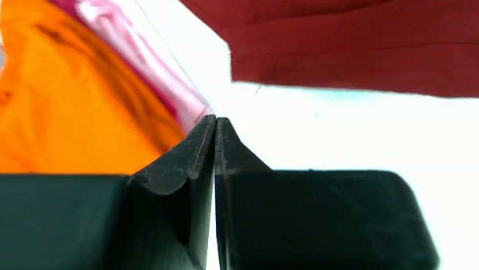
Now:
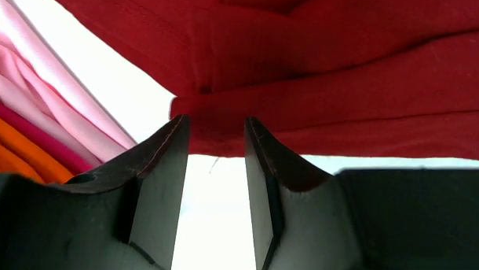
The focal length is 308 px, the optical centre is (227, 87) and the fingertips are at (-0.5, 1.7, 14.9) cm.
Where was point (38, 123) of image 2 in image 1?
[133, 60]
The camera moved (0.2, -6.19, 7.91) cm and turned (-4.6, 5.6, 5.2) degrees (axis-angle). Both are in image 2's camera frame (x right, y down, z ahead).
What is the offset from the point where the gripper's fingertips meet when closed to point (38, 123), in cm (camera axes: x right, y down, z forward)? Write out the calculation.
Same point in image 1: (133, 60)
Lens distortion: small
With the camera's turn undone = (133, 60) rotated by (4.6, -5.6, -5.2) degrees = (95, 44)
Disparity in y = 44 − 123 = -79 px
Pixels from centre = 44 − 87 = -43 px
Depth = (focal length × move down − pixels from centre × move ahead) ÷ disparity = (308 × (-6.19) − (-43) × 7.91) ÷ (-79) = (-1906.52 − (-340.13)) ÷ (-79) = -1566.39 ÷ (-79) = 19.8 cm
Right of the camera ≈ -12.3 cm
Down from the camera ≈ 2.4 cm
Offset = (right, down, depth) − fingertips = (-12.3, 2.4, 19.8) − (-0.5, 1.7, 14.9) = (-11.8, 0.7, 4.9) cm
Would closing now pinch that exact spot? no
